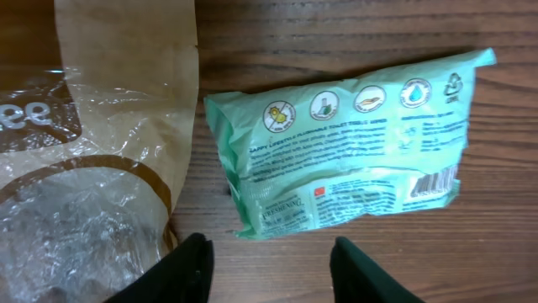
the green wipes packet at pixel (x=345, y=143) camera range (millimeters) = 119
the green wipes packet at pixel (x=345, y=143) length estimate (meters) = 0.111
